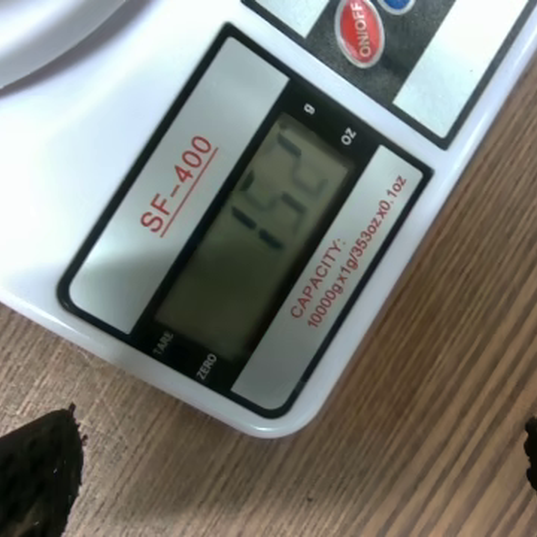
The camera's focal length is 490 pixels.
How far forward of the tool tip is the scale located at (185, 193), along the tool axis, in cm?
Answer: 3 cm from the fingertips.
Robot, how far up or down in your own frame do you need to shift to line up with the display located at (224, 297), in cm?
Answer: Should be 2 cm up.
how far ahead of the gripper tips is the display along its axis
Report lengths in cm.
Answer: 2 cm along the approach axis.
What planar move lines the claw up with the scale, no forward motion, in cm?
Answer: Just 3 cm to the left and 4 cm up.
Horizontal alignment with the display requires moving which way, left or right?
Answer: Left, as far as I can tell.
